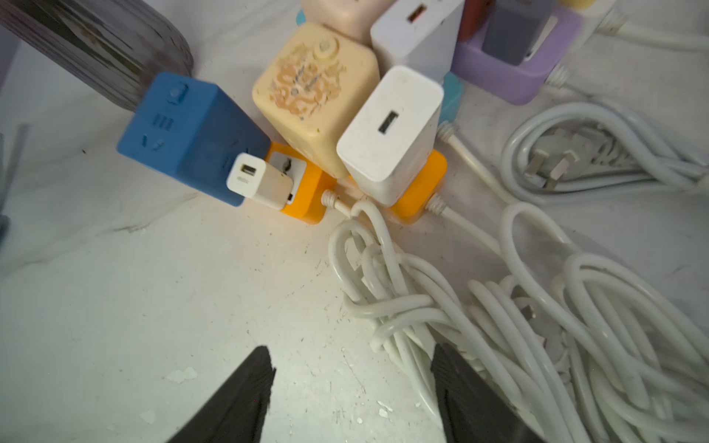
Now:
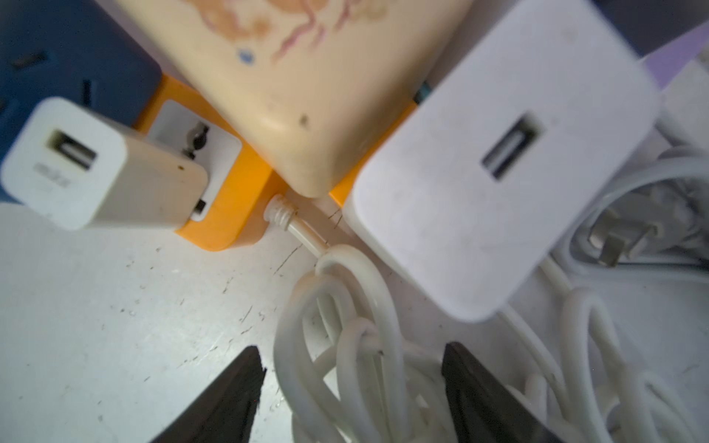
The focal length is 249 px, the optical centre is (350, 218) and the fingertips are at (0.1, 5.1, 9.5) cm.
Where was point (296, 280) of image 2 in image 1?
[338, 226]
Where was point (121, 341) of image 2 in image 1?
[256, 286]
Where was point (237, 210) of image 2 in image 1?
[306, 196]
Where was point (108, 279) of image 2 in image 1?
[248, 253]
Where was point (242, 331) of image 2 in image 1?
[316, 274]
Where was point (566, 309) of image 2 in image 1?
[502, 214]
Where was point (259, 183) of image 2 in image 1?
[316, 180]
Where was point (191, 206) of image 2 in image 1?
[286, 196]
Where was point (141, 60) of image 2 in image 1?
[264, 137]
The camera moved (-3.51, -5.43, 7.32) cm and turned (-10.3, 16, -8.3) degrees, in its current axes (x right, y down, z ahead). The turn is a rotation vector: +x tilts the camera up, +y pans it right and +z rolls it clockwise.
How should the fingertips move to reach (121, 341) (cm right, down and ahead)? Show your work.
In image 1: (256, 286)
Lens distortion: small
Without the rotation = (256, 286) rotated by (10.3, -16, 8.3) degrees = (162, 225)
Disparity in y = 225 - 341 = -116 px
Pixels from centre = 225 - 218 = 7 px
Depth = (focal length * move down - pixels from centre * move ahead) / disparity = (249 * (-5.43) - 7 * 7.32) / (-116) = (-1352.07 - 51.24) / (-116) = -1403.31 / (-116) = 12.1 cm
Right of the camera ≈ -11.2 cm
Down from the camera ≈ 5.6 cm
Offset = (right, down, depth) - fingertips = (-11.2, 5.6, 12.1) - (0.1, 5.1, 9.5) = (-11.3, 0.5, 2.6) cm
Between the fingers? no
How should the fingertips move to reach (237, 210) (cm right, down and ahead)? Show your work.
In image 1: (306, 196)
Lens distortion: small
Without the rotation = (306, 196) rotated by (10.3, -16, 8.3) degrees = (233, 133)
Disparity in y = 133 - 210 = -77 px
Pixels from centre = 133 - 218 = -85 px
Depth = (focal length * move down - pixels from centre * move ahead) / disparity = (249 * (-5.43) - (-85) * 7.32) / (-77) = (-1352.07 - (-622.2)) / (-77) = -729.87 / (-77) = 9.5 cm
Right of the camera = (x - centre x) * depth / focal length = (237 - 350) * 9.5 / 249 = -4.3 cm
Down from the camera = (y - centre y) * depth / focal length = (210 - 218) * 9.5 / 249 = -0.3 cm
Offset = (right, down, depth) - fingertips = (-4.3, -0.3, 9.5) - (0.1, 5.1, 9.5) = (-4.4, -5.4, 0.0) cm
Between the fingers? no
